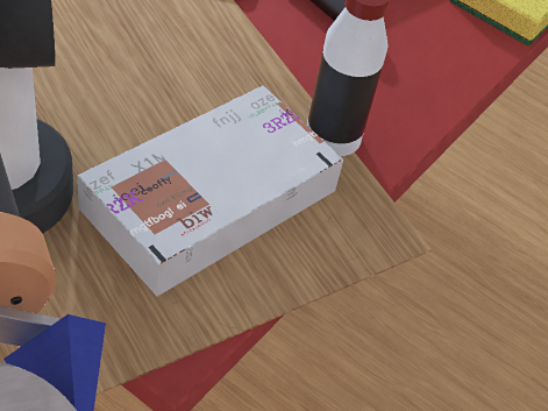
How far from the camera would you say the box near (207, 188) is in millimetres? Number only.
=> 683
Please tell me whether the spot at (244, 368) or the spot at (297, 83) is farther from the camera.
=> spot at (244, 368)
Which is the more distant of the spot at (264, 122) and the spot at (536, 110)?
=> spot at (536, 110)
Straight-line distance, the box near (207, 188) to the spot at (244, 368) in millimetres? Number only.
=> 1058
